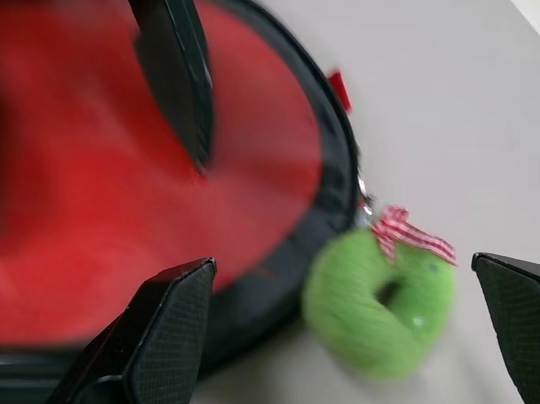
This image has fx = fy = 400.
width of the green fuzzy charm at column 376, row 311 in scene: 5.6 cm.
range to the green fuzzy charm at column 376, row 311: 13.8 cm.
